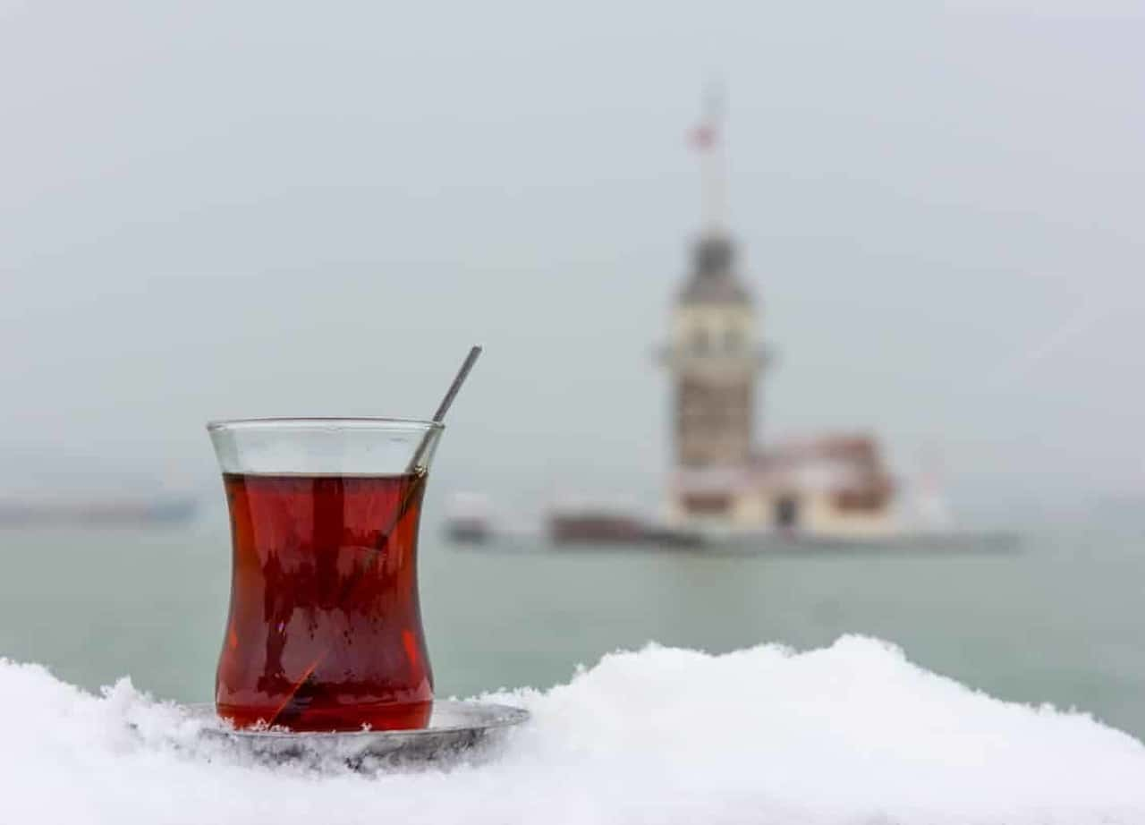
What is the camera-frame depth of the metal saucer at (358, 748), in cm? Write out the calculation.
Opposite edges: (202, 729), (530, 716)
Actual size across the line of sight ≈ 7.7 cm
Apparent size = √((530 - 202)² + (729 - 716)²) = 328 px
Focal length ≈ 2690 px
Depth = focal length · actual size / apparent size = 2690 · 7.7 / 328 = 63.1 cm
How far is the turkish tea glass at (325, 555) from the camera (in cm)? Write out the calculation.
Opposite edges: (325, 417), (325, 732)
Actual size across the line of sight ≈ 7.7 cm
Apparent size = 732 - 417 = 315 px
Depth = focal length · actual size / apparent size = 2690 · 7.7 / 315 = 65.8 cm
